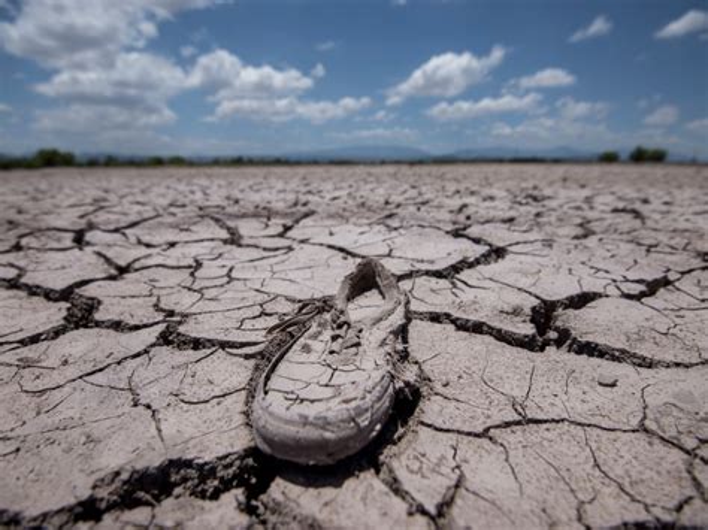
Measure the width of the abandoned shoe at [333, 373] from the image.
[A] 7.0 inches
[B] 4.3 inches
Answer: B
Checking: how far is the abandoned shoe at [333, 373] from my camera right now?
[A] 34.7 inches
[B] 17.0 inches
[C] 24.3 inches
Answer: B
